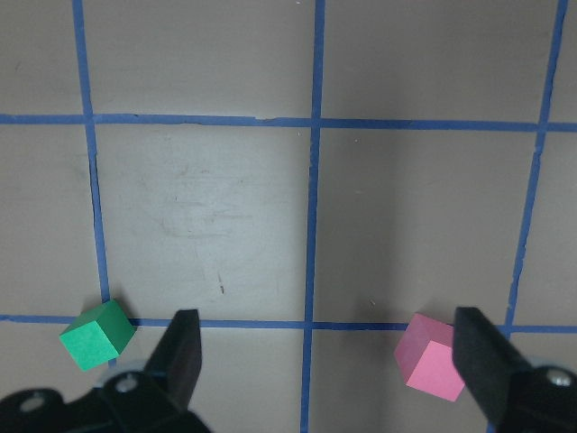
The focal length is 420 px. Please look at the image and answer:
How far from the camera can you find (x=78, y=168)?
17.95 inches

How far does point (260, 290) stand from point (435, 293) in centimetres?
20.5

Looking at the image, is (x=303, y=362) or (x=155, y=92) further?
(x=303, y=362)

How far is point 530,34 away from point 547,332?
34.0cm

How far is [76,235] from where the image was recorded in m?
0.476

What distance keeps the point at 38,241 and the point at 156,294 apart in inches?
5.70

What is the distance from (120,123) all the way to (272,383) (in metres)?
0.354

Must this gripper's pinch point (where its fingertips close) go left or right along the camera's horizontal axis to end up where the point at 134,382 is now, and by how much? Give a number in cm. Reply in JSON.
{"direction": "left", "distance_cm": 4.9}

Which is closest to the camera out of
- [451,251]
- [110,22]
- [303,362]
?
[110,22]

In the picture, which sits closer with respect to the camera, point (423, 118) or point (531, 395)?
point (531, 395)

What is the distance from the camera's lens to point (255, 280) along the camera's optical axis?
490 mm

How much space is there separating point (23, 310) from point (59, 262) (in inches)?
3.16

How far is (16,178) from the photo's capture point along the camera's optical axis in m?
0.459

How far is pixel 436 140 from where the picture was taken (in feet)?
1.467

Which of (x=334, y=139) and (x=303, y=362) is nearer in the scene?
(x=334, y=139)

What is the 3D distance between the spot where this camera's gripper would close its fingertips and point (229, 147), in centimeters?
32.2

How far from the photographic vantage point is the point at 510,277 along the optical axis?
48.7 cm

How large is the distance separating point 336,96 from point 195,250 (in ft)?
0.755

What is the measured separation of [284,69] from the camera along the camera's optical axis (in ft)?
1.408

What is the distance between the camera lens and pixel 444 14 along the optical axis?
1.363 ft

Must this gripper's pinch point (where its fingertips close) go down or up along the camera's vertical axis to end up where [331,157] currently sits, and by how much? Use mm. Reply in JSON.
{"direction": "up", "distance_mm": 100}

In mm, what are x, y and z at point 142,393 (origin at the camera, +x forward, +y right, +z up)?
(96, -35, -41)

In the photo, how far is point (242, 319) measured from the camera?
19.80 inches

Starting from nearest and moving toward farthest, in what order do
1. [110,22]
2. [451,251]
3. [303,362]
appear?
[110,22] < [451,251] < [303,362]

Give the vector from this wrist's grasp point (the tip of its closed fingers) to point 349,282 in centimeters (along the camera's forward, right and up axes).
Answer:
(33.1, 5.1, -4.0)

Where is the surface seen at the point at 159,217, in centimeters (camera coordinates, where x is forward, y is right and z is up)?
(47.1, -15.3, -0.3)

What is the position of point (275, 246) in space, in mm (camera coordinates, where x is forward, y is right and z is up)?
(479, -23, -36)
